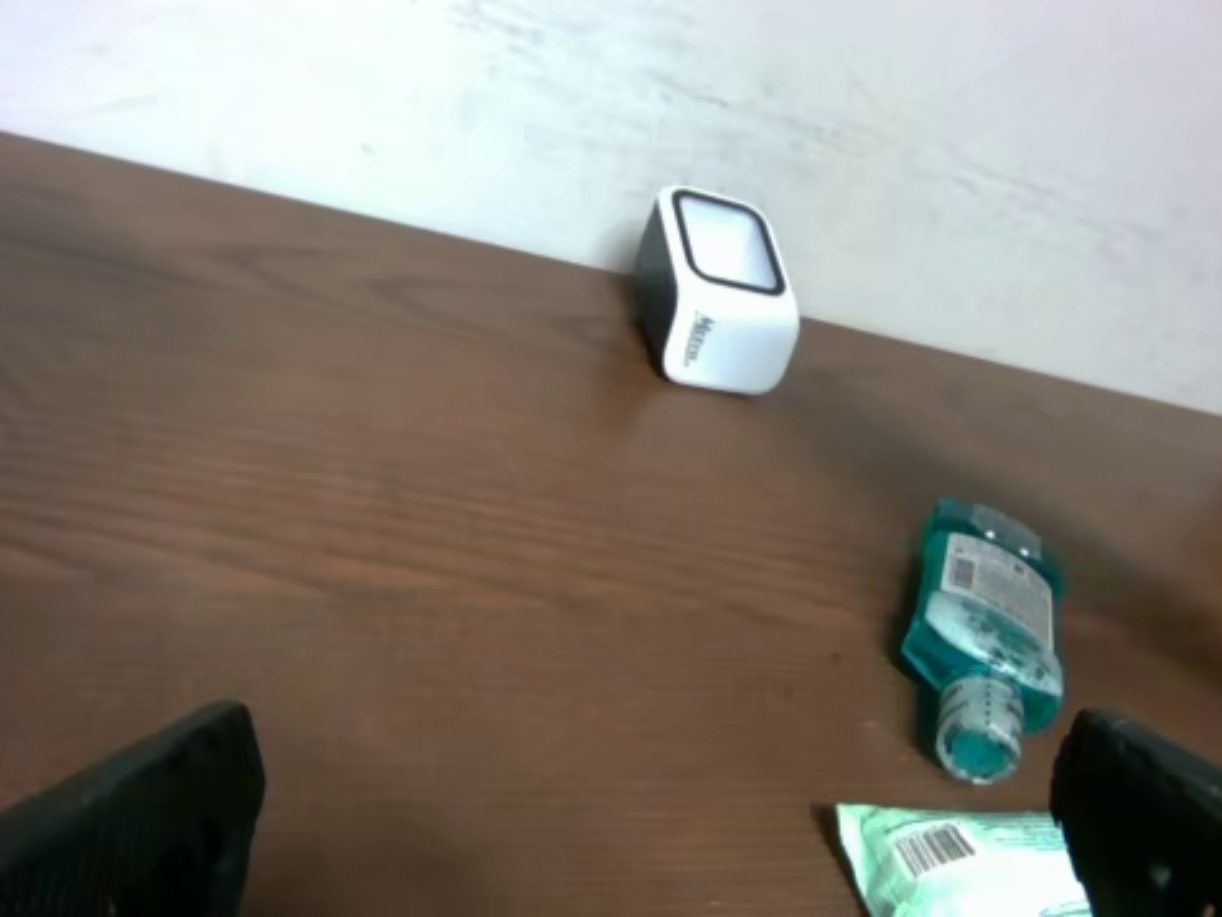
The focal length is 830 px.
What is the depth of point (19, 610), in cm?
24.8
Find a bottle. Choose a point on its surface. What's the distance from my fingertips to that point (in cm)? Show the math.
Where the fingertips would meet: pixel (644, 752), depth ≈ 9.5 cm
Bottle: pixel (978, 648), depth ≈ 35.1 cm
Ahead = object depth − fingertip depth = 35.1 − 9.5 = 25.6 cm
Right of the fingertips ≈ 14.0 cm
Down from the fingertips ≈ 4.6 cm
Total distance = √(ahead² + right² + down²) = √(25.6² + 14.0² + 4.6²) = 29.5 cm
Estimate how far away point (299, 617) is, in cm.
28.4
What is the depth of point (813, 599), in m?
0.395
